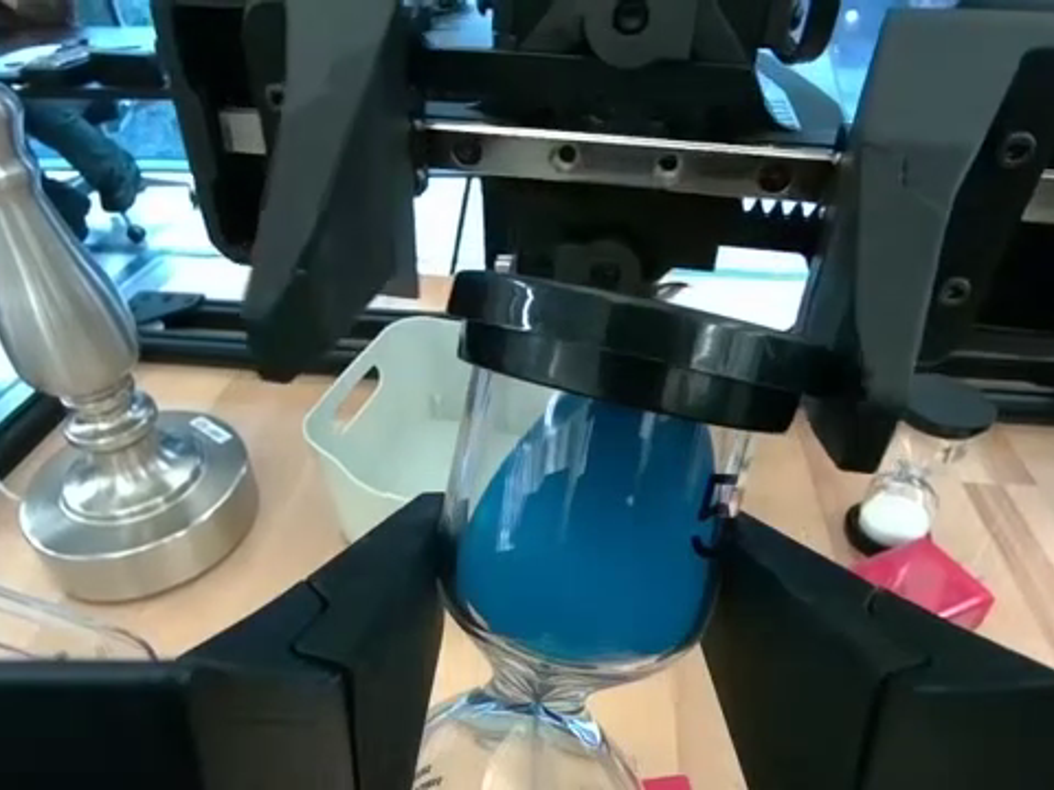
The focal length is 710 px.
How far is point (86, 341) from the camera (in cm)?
34.2
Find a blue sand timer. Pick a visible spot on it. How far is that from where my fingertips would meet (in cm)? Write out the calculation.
Where the fingertips would meet: at (564, 526), depth: about 11.0 cm
Blue sand timer: at (582, 518), depth: about 8.3 cm
Forward = object depth - fingertip depth = 8.3 - 11.0 = -2.7 cm
Right of the fingertips: about 0.0 cm
Down from the fingertips: about -0.5 cm
Straight-line distance = sqrt(forward^2 + right^2 + down^2) = sqrt((-2.7)^2 + 0.0^2 + (-0.5)^2) = 2.7 cm
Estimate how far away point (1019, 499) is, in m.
0.438
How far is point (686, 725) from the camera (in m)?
0.325
